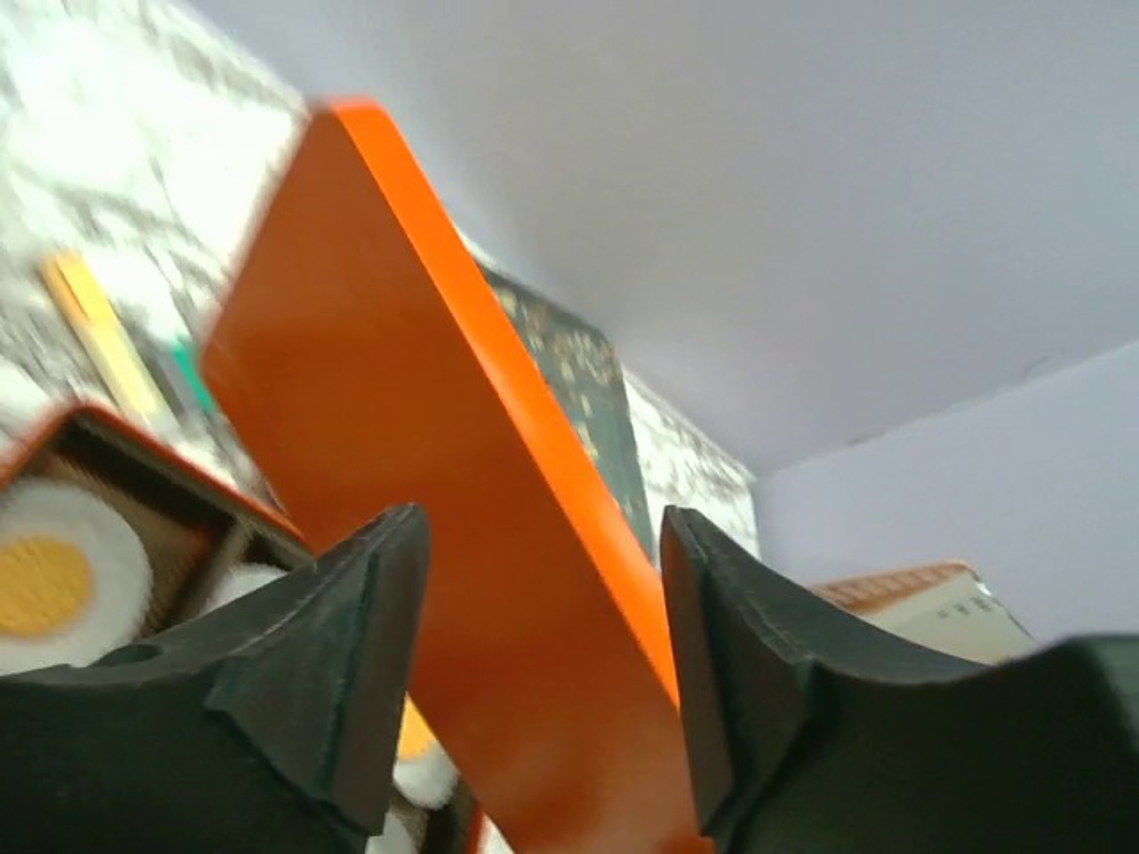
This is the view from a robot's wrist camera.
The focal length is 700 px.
- What's the range from the camera to the lid @ (445, 499)? Reply in plain English.
- Relative to the camera, the lid @ (445, 499) sits at a depth of 224mm.
- Whats the length of the yellow strip @ (89, 321)
Reply in plain English.
- The true length of the yellow strip @ (89, 321), not its pixel size, is 110mm.
- Estimate the camera's range to the yellow strip @ (89, 321). Reply in plain English.
- The distance between the lens and the yellow strip @ (89, 321) is 390mm.
